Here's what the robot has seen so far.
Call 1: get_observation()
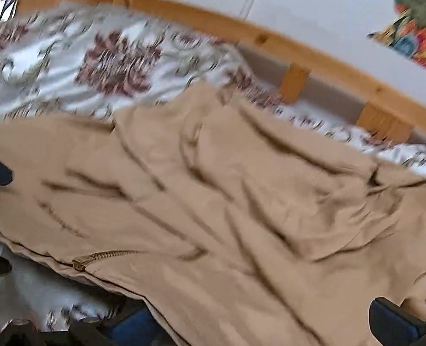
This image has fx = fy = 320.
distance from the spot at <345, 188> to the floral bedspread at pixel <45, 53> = 537 millimeters
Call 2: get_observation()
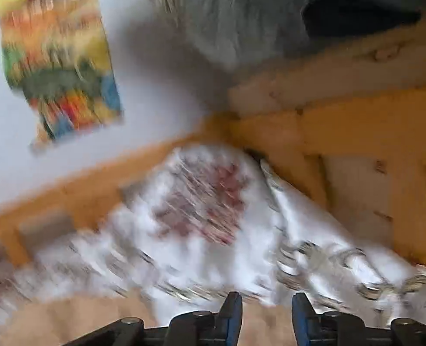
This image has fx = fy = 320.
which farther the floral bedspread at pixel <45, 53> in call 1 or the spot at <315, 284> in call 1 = The floral bedspread at pixel <45, 53> in call 1
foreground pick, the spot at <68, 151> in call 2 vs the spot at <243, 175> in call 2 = The spot at <243, 175> in call 2
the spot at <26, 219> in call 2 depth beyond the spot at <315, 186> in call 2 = 237 millimeters
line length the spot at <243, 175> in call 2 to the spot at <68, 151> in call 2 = 448 millimeters
